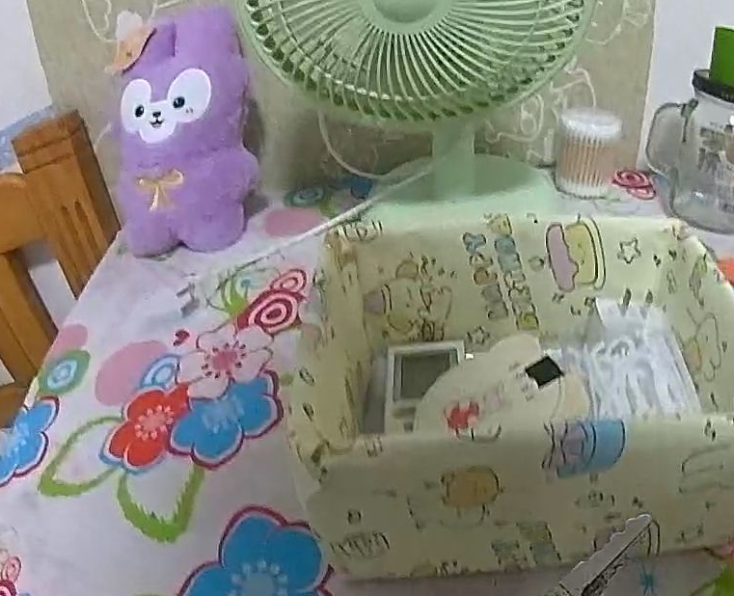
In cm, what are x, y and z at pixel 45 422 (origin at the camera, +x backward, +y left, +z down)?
(-38.1, 23.6, 7.2)

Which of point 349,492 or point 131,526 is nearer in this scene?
point 349,492

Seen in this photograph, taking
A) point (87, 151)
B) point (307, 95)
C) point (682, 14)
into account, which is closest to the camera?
point (307, 95)

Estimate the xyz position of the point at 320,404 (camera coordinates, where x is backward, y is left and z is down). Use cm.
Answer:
(-22.4, 1.8, 4.0)

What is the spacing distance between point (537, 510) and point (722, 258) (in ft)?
1.145

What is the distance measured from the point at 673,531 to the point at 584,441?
85 mm

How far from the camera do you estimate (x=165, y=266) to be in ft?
1.709

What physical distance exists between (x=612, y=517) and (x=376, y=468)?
0.331 ft

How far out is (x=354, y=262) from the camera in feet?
1.042

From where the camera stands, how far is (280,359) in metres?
0.390

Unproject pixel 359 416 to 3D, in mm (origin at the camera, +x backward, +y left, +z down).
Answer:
(-297, 4, 60)

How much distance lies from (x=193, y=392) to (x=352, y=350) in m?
0.132

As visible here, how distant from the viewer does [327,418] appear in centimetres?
22.7

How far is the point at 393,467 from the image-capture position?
0.615 feet

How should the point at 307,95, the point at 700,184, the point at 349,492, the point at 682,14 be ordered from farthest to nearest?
the point at 682,14 → the point at 700,184 → the point at 307,95 → the point at 349,492

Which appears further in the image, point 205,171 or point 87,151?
point 87,151

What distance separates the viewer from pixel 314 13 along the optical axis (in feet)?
1.097

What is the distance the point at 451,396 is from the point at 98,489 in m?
0.219

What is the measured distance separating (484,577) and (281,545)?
4.02 inches

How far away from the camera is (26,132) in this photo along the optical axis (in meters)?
0.522

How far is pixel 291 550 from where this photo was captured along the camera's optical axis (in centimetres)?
27.0

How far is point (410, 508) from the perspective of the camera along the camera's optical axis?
0.677 ft

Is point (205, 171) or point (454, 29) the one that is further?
point (205, 171)
